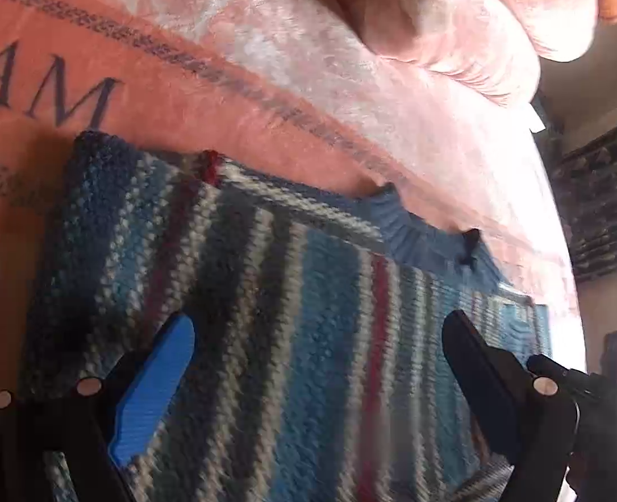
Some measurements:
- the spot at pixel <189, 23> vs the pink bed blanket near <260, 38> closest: the spot at pixel <189, 23>
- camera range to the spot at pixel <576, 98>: 1.93 metres
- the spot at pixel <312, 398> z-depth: 0.15 metres
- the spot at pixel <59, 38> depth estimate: 0.12 metres
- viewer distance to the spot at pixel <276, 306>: 0.15 metres
